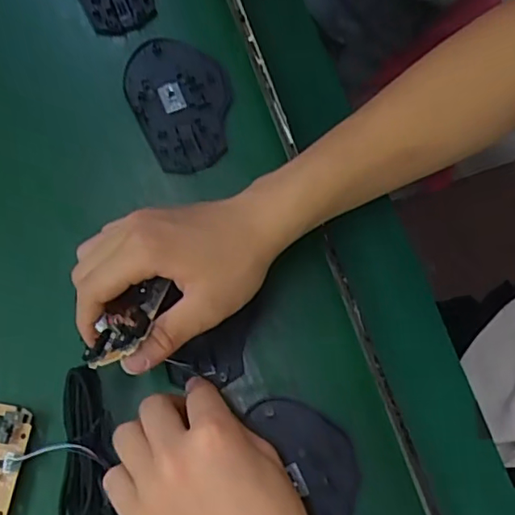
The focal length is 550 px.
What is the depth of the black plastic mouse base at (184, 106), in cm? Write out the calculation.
Edge pixels: (175, 39), (175, 175)
True size ≈ 10.2 cm
Apparent size = 175 − 39 = 136 px
Depth = focal length × true size ÷ apparent size = 550 × 10.2 ÷ 136 = 41.2 cm
